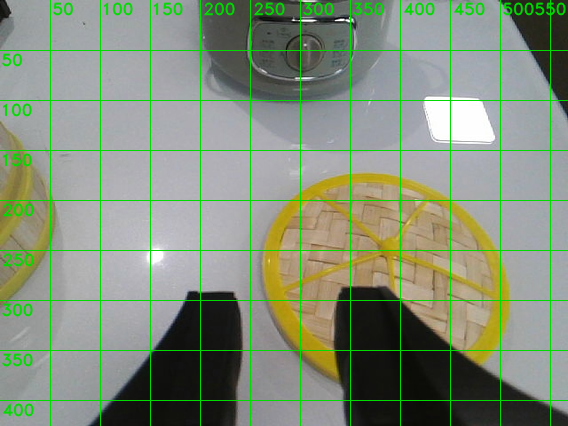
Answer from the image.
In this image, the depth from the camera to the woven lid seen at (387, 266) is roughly 14.9 inches.
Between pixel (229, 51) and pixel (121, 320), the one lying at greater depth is pixel (229, 51).
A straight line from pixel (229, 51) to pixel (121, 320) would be 12.5 inches long.
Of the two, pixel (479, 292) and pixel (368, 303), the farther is pixel (479, 292).
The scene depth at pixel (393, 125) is 21.2 inches.
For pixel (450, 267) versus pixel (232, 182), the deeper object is pixel (232, 182).
